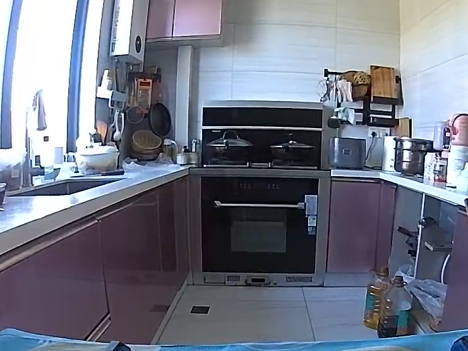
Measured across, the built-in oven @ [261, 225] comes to 0.89m.
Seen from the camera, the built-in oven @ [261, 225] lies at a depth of 2.51m.
